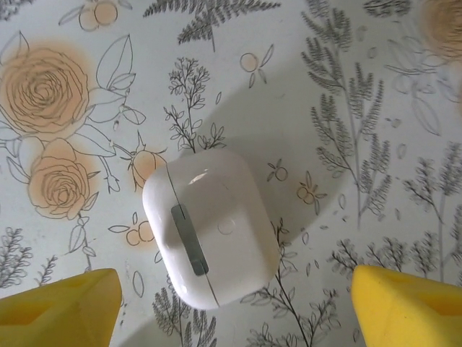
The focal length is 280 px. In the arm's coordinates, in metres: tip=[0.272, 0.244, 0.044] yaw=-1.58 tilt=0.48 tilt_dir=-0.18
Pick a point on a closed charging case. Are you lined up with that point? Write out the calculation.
Closed charging case: pixel (213, 224)
Spot straight below the gripper: (233, 269)
Gap right in the image ≈ -0.007 m
Gap up in the image ≈ 0.017 m
Image right, in the arm's axes = (cos(yaw), sin(yaw)) = (cos(-1.58), sin(-1.58)) = (-0.009, -1.000)
Image up, in the arm's axes = (-sin(yaw), cos(yaw)) = (1.000, -0.009)
Move = gap right · image right + gap up · image up = -0.007 · (-0.009, -1.000) + 0.017 · (1.000, -0.009) = (0.017, 0.007) m
New position = tip + move = (0.272, 0.244) + (0.017, 0.007) = (0.289, 0.251) m
Length of the move = √(0.017² + 0.007²) = 0.018 m
Lined up (within 0.02 m)? 0.018 < 0.02, so yes
